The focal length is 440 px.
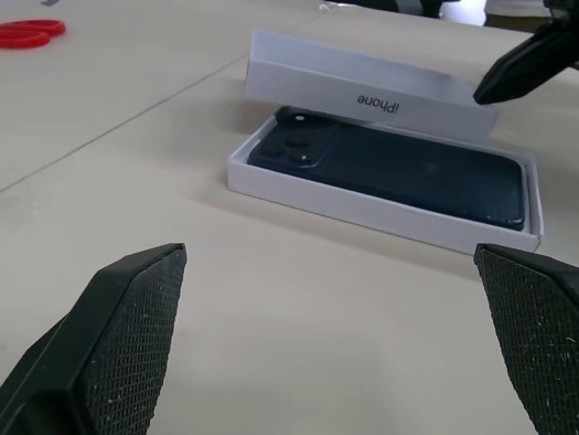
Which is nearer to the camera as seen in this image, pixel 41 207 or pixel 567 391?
pixel 567 391

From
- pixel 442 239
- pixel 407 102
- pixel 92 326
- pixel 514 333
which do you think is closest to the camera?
pixel 92 326

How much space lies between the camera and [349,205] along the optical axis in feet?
0.812

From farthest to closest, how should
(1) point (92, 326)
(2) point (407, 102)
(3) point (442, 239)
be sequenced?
1. (2) point (407, 102)
2. (3) point (442, 239)
3. (1) point (92, 326)

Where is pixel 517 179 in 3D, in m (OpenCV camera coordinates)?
(0.142, -0.024, 0.266)

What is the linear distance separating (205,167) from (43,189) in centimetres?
10.0

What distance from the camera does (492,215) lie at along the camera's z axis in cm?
23.5

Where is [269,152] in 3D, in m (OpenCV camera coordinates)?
(-0.012, -0.040, 0.266)

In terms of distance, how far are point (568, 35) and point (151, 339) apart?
324 mm

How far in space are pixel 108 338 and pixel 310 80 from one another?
0.257m

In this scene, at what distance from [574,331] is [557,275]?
0.011 m

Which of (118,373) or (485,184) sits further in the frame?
(485,184)

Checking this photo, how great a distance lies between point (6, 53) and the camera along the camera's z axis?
0.457 metres

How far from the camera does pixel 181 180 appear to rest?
280mm

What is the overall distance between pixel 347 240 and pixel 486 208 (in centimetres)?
8.0

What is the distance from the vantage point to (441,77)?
315 millimetres

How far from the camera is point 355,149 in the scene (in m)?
0.282

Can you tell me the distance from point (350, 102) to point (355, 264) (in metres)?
0.126

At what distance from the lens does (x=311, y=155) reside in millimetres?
264

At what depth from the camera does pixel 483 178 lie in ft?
0.865

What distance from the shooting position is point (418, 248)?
0.237m

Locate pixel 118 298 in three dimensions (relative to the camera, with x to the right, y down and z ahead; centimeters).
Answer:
(-2.7, 1.3, 6.8)

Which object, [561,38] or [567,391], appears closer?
[567,391]
